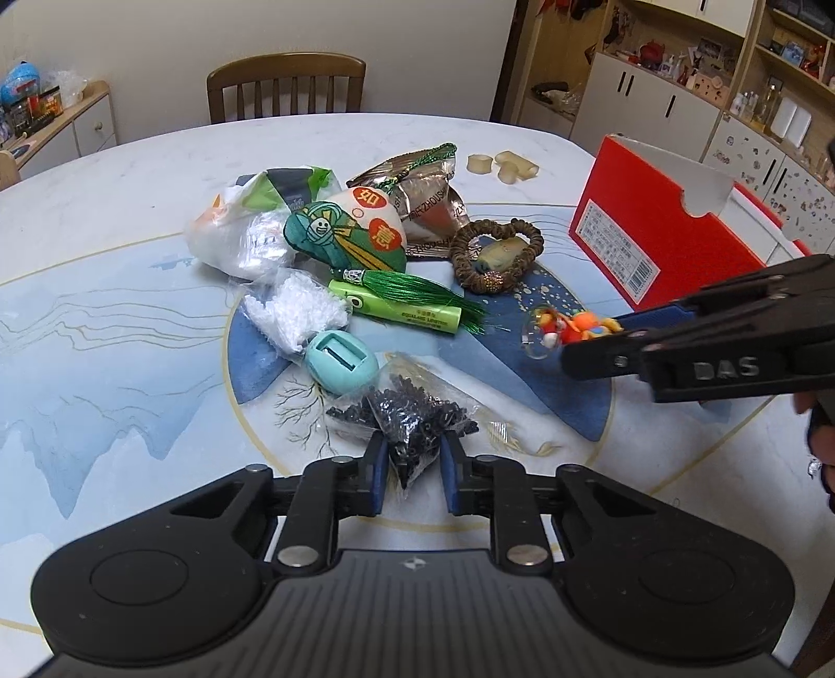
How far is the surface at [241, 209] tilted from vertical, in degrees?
27 deg
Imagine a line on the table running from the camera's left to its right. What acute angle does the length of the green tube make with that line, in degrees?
10 deg
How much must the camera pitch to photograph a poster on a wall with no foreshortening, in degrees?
48 deg
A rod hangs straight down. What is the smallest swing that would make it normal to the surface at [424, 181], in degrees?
30 deg
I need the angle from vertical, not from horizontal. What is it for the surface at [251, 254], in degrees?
48 deg
